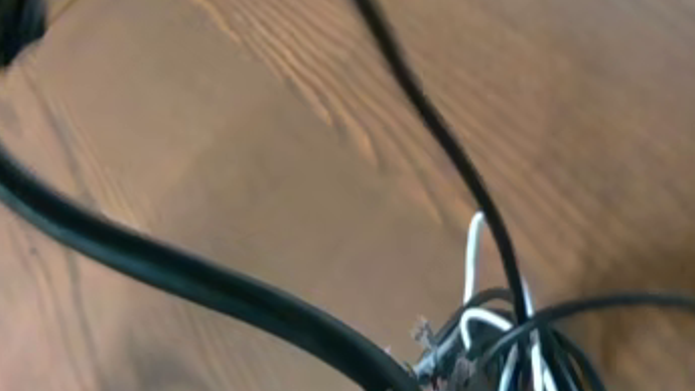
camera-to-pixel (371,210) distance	45.4 cm
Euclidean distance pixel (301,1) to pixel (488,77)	22.3 cm
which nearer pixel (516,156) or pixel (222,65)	pixel (516,156)
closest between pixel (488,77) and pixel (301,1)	pixel (488,77)
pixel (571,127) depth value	40.8 cm
